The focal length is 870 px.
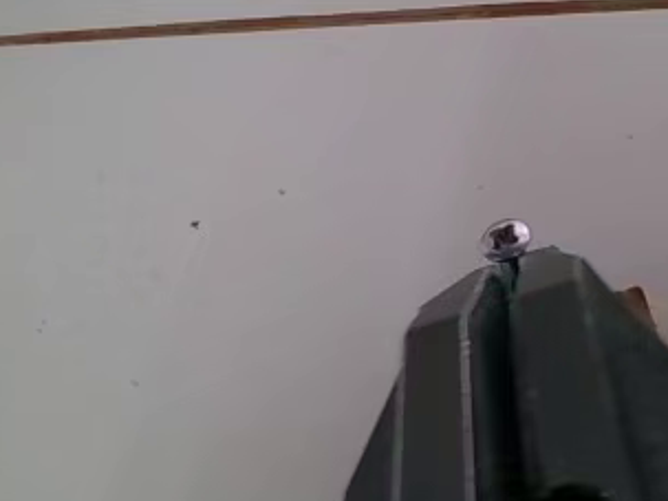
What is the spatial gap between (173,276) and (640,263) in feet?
0.257

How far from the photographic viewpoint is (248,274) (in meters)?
0.144

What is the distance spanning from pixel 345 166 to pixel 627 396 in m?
0.089

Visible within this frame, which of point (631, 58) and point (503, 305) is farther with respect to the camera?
point (631, 58)

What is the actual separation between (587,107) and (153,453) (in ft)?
0.274

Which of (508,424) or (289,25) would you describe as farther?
(289,25)

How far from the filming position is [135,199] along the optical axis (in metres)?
0.165

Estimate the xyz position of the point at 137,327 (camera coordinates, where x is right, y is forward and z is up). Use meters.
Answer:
(-0.032, 0.147, -0.013)

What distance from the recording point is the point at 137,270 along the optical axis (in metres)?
0.154

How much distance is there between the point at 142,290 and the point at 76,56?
0.077 m

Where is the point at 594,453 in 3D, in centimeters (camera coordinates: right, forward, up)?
(1.9, 6.1, -1.5)

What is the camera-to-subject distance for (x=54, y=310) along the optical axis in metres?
0.157

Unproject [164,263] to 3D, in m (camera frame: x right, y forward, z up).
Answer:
(-0.029, 0.153, -0.002)

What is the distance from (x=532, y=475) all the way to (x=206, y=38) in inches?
5.59

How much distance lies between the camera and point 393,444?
0.073 m

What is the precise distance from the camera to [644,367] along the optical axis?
69 millimetres

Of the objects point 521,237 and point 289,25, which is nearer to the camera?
point 521,237

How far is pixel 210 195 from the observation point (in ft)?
0.516

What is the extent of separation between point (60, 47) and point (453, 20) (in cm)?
10.1

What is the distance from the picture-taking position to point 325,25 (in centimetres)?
17.1

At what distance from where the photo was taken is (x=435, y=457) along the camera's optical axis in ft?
0.226
